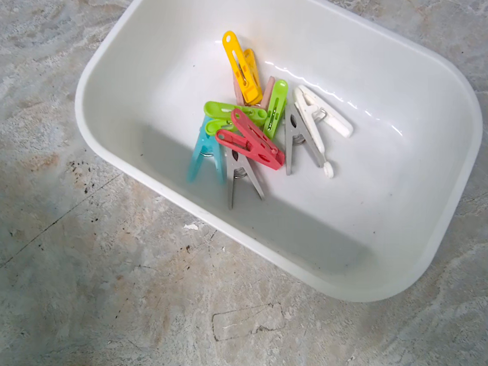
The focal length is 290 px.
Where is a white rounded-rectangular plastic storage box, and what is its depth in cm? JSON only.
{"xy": [350, 218], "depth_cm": 23.5}
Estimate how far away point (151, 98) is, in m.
0.249
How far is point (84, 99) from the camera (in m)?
0.188
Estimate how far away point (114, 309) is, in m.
0.222
